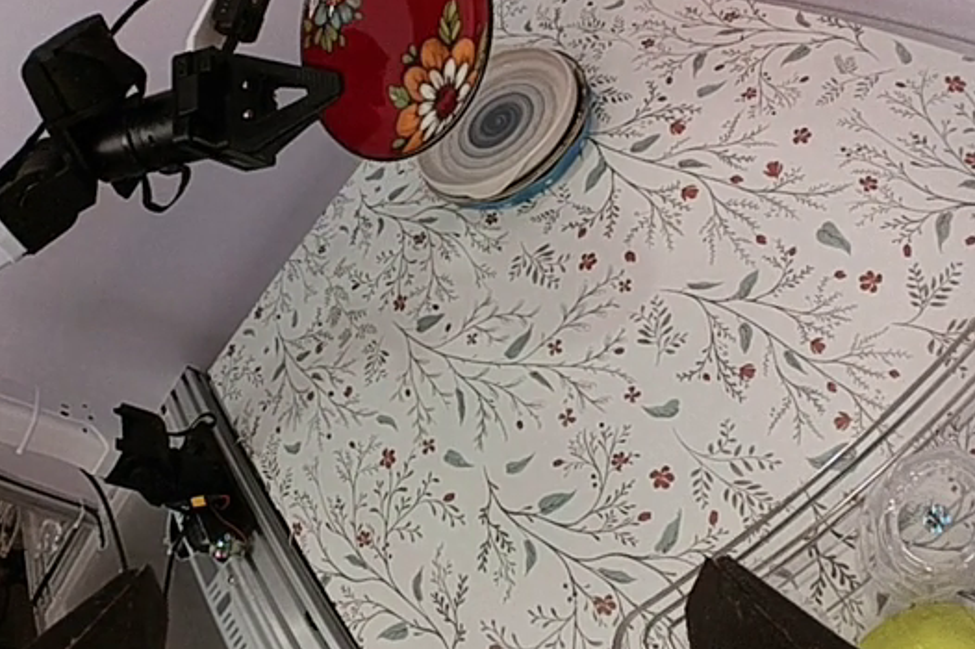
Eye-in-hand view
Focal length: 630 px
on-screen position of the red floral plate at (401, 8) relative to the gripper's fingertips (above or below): above
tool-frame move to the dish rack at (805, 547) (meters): right by 0.24, down by 0.19 and forward by 0.15
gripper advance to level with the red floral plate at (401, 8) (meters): 0.33
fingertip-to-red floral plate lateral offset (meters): left by 0.01
